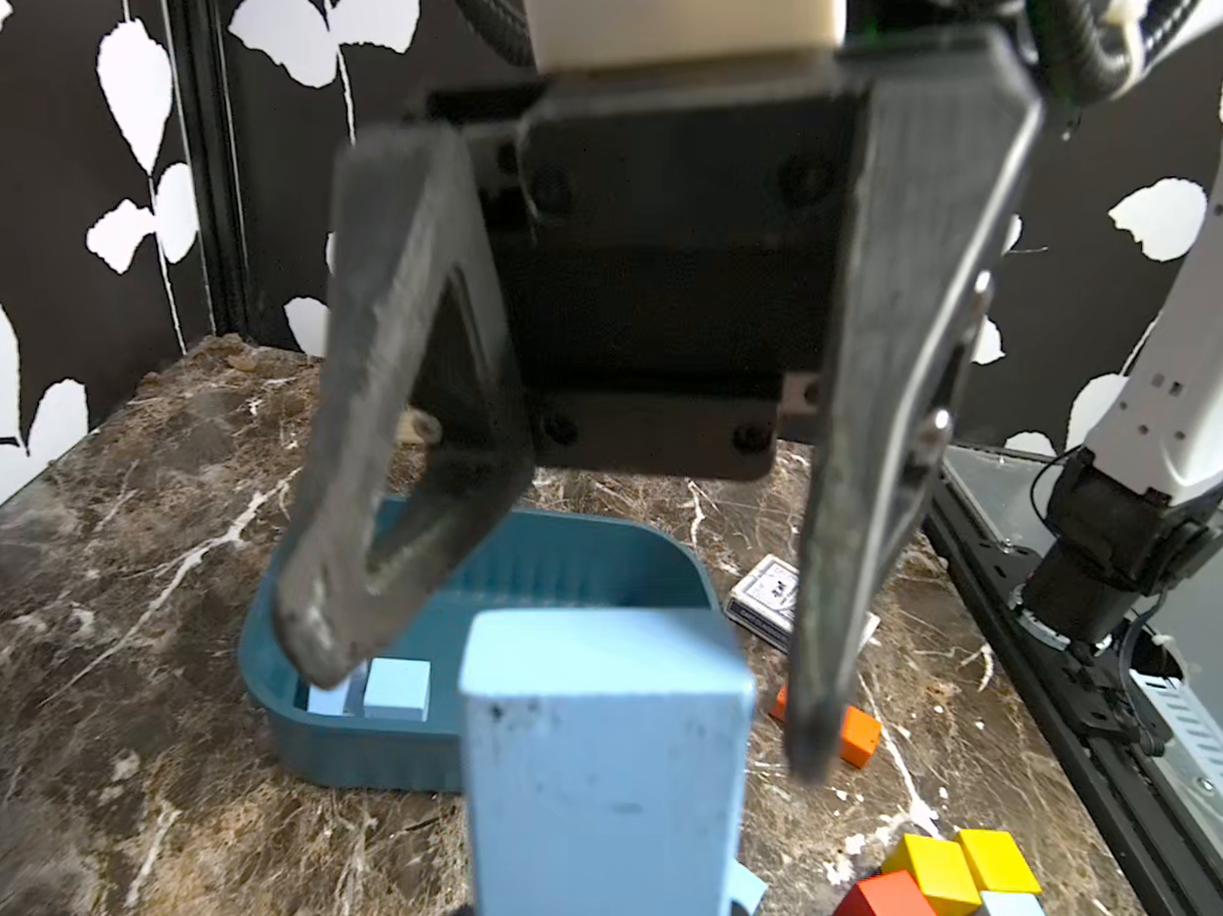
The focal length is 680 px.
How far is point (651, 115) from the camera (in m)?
0.098
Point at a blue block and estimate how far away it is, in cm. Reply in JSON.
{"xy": [603, 697], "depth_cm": 6.4}
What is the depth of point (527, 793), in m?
0.067
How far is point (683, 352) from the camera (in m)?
0.130
